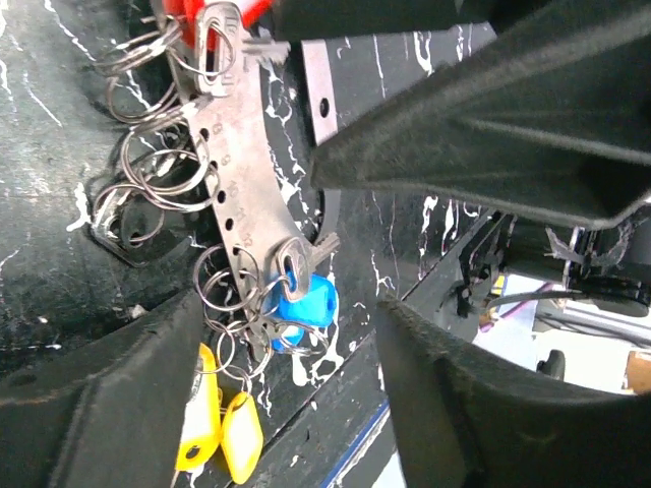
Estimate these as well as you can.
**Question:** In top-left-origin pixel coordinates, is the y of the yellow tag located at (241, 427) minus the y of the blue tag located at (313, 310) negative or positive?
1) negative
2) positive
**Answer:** 2)

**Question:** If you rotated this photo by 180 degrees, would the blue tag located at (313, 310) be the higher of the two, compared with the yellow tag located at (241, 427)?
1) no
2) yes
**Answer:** 1)

